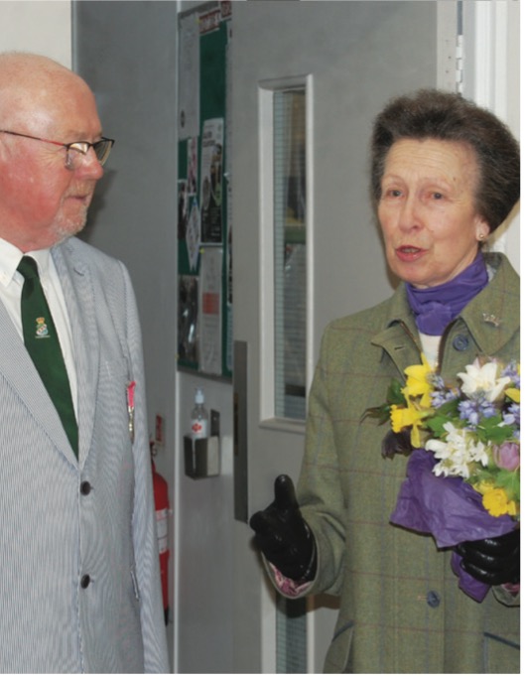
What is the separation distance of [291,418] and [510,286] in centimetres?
94

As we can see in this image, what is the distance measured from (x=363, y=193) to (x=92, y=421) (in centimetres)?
92

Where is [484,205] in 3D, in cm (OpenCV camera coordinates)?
(41, -25, 200)

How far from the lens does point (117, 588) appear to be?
2.01m

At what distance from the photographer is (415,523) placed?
5.85ft

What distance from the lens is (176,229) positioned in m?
3.95

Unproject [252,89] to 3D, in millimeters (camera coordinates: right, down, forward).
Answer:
(-27, -646, 2799)

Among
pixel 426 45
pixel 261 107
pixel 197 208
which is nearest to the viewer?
pixel 426 45

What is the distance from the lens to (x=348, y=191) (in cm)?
255

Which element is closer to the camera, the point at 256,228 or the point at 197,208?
the point at 256,228

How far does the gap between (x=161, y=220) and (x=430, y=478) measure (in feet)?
8.27

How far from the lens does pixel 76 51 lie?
474 centimetres

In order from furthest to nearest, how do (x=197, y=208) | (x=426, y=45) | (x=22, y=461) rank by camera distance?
(x=197, y=208), (x=426, y=45), (x=22, y=461)

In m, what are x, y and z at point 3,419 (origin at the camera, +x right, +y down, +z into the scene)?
(-0.43, 0.13, 1.81)

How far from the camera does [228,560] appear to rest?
363cm

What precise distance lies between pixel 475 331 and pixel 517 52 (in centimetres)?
74

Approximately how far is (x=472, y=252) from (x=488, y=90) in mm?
496

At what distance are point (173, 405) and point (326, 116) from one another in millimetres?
1668

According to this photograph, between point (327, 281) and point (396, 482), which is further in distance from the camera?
point (327, 281)

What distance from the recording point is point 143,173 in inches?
165

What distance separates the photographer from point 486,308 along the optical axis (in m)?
1.95

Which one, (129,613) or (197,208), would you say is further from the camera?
(197,208)

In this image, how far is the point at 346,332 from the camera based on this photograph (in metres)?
2.13
